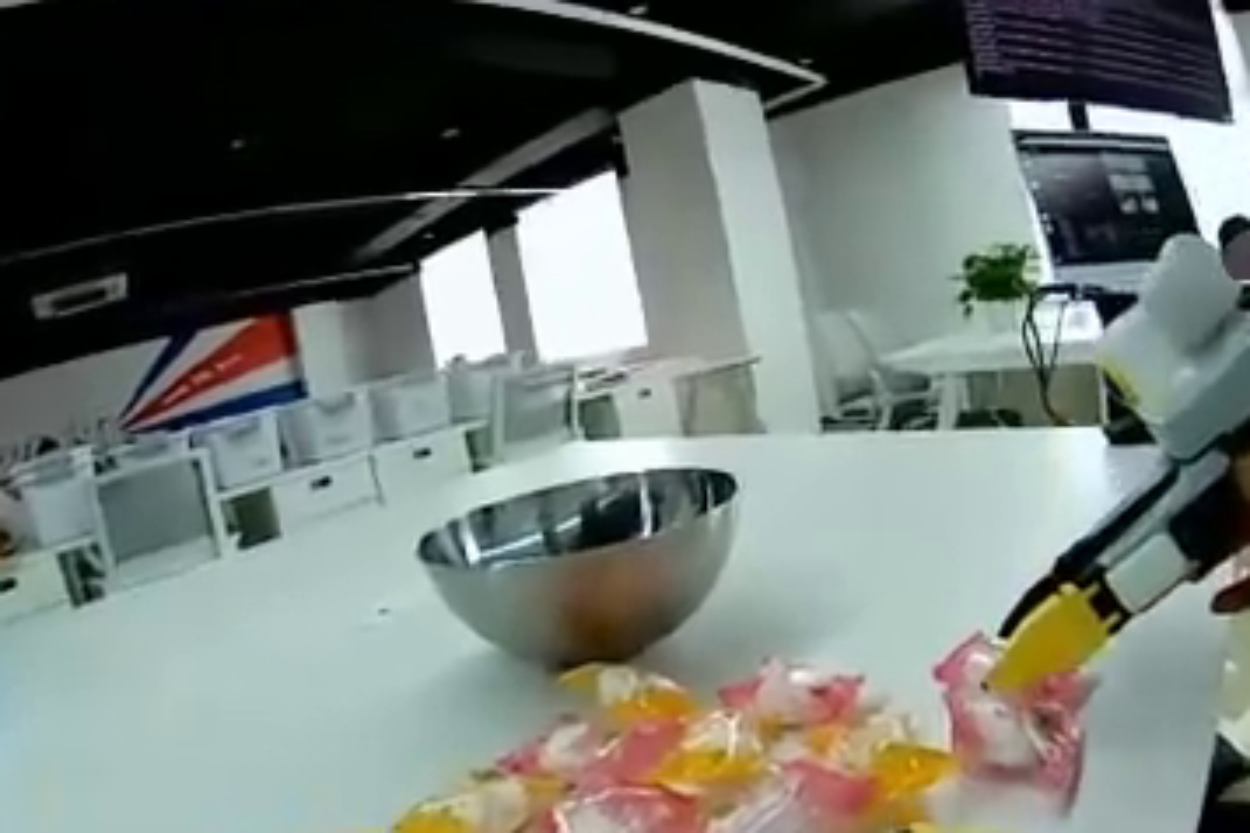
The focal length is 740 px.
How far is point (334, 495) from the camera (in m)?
2.42
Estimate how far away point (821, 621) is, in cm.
43.7
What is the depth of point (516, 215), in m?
5.53
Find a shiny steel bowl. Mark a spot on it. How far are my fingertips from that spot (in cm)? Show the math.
Where the fingertips would meet: at (629, 772), depth ≈ 12.4 cm
Shiny steel bowl: at (572, 572), depth ≈ 35.7 cm
Forward = object depth - fingertip depth = 35.7 - 12.4 = 23.3 cm
Right of the fingertips ≈ -3.2 cm
Down from the fingertips ≈ -1.0 cm
Distance = √(forward² + right² + down²) = √(23.3² + (-3.2)² + (-1.0)²) = 23.5 cm
